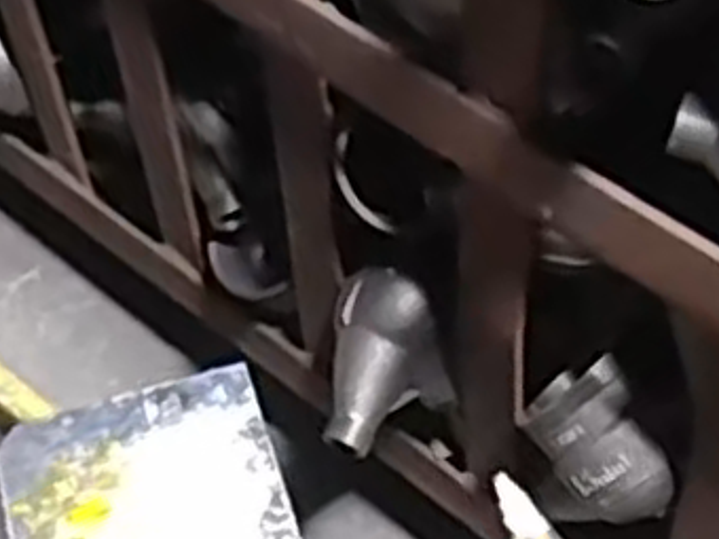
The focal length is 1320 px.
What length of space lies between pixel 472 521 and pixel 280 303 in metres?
0.18

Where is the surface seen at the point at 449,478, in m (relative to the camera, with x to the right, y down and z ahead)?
(0.056, 0.130, 0.815)

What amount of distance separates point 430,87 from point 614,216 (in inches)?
3.87

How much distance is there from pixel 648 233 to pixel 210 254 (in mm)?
408

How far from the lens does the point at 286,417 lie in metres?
0.98

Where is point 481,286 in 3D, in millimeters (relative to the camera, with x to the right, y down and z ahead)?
(59, 8, 641)

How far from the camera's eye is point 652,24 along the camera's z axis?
499 millimetres

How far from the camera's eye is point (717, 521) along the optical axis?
0.63m

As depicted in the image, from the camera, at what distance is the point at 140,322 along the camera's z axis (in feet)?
3.53

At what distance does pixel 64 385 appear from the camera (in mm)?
1037

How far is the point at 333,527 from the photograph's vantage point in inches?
37.16

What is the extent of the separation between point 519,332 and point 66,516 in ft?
0.74

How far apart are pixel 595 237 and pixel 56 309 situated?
64.8 centimetres

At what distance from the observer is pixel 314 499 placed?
3.156 ft

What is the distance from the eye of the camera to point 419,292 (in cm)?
71.2

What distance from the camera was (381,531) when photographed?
0.94 m

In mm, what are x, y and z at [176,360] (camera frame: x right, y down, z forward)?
(-139, 71, 1040)
